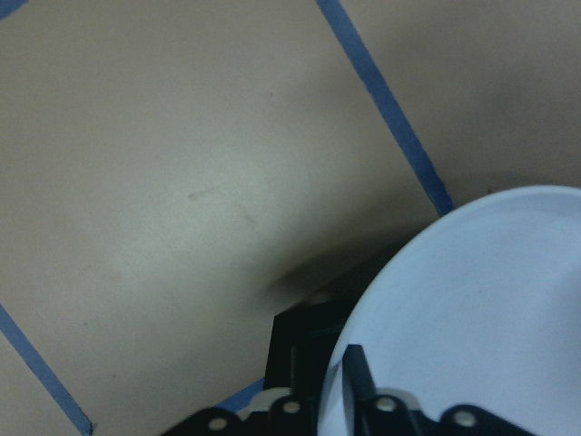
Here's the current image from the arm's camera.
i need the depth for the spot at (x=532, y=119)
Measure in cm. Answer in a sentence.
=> From the lens, the spot at (x=532, y=119) is about 20 centimeters away.
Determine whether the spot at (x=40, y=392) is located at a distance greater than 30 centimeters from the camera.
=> no
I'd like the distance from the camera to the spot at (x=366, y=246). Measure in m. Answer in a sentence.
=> The depth of the spot at (x=366, y=246) is 0.22 meters.
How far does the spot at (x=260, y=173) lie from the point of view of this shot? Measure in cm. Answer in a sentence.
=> The depth of the spot at (x=260, y=173) is 21 centimeters.
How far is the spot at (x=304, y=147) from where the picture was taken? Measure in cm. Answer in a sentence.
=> The camera sees the spot at (x=304, y=147) at a depth of 21 centimeters.
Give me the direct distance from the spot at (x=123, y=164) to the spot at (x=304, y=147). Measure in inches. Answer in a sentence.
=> distance from the spot at (x=123, y=164) to the spot at (x=304, y=147) is roughly 4 inches
